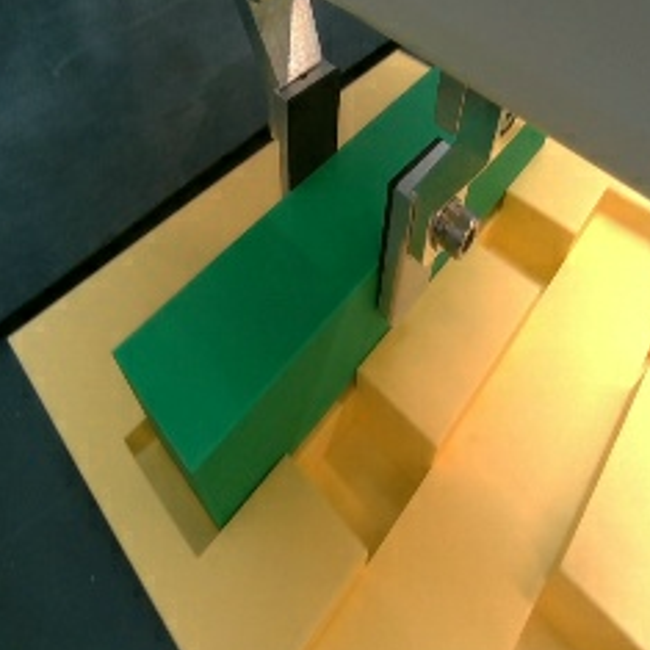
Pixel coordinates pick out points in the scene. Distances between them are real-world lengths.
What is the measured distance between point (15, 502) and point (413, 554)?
0.551 feet

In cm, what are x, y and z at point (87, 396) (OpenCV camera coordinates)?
(-8.0, 1.8, 14.4)

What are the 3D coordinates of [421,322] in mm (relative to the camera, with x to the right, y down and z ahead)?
(35, -1, 159)

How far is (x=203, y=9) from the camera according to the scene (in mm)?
282

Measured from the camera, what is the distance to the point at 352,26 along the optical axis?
13.72 inches

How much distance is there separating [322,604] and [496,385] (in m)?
0.085

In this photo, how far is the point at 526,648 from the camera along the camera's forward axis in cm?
12.9

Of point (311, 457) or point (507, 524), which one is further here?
point (311, 457)

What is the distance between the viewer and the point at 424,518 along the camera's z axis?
13.2cm

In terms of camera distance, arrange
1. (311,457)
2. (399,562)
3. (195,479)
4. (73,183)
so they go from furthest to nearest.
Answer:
1. (73,183)
2. (311,457)
3. (399,562)
4. (195,479)

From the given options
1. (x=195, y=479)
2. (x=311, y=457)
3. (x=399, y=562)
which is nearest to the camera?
(x=195, y=479)

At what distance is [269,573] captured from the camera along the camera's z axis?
116 millimetres

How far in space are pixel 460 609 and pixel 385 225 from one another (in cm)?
8.3

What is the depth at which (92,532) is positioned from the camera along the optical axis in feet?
0.575

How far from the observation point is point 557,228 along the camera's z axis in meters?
0.186

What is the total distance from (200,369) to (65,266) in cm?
17.4

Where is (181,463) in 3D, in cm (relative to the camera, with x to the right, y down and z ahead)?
(-3.6, 2.6, 10.8)

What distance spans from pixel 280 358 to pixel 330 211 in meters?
0.044

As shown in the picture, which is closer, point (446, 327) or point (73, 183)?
point (446, 327)

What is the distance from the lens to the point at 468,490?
137mm

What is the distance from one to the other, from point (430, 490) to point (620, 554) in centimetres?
5.3

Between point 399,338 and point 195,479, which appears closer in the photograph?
point 195,479

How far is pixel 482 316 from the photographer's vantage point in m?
0.159
